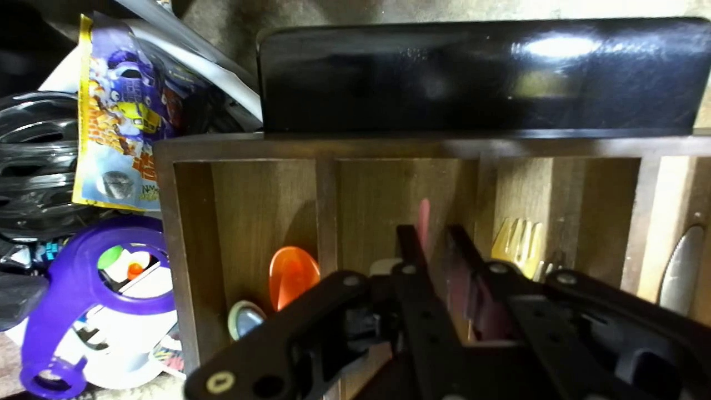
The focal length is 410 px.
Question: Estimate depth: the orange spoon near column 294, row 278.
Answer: 21.6 cm.

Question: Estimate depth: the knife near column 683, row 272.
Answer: 22.8 cm.

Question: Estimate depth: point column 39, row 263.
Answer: 60.0 cm.

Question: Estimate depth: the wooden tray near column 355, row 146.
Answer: 17.1 cm.

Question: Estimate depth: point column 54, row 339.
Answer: 70.1 cm.

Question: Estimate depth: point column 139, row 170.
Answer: 60.5 cm.

